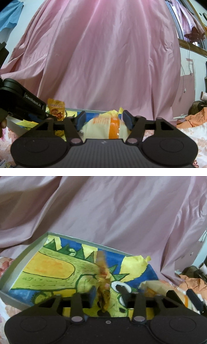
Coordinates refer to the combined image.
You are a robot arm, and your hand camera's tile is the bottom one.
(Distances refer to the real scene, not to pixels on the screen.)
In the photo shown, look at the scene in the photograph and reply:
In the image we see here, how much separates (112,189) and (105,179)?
0.051m

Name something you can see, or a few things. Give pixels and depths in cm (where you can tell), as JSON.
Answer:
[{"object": "shallow grey box", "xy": [22, 255], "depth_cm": 18.0}, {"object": "small orange snack packet", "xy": [103, 277]}]

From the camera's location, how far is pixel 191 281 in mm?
527

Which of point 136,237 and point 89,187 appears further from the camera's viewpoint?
point 136,237

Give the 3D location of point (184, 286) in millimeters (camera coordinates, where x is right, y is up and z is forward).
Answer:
(450, -142, 450)

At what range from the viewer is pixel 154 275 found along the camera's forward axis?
0.973 ft

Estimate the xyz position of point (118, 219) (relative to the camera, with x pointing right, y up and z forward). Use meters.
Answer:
(0.050, 0.139, 0.348)

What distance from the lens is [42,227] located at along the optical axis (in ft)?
0.945

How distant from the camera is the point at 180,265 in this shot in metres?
0.677

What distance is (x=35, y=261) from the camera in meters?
0.220

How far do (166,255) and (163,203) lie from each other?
0.975ft

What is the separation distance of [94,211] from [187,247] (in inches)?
20.32

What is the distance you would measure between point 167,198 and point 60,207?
1.310 ft

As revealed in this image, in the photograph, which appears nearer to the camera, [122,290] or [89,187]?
[122,290]

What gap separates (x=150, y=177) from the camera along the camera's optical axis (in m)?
0.260

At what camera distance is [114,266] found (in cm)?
33.1

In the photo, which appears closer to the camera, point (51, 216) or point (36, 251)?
point (36, 251)

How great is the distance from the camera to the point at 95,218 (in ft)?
1.147
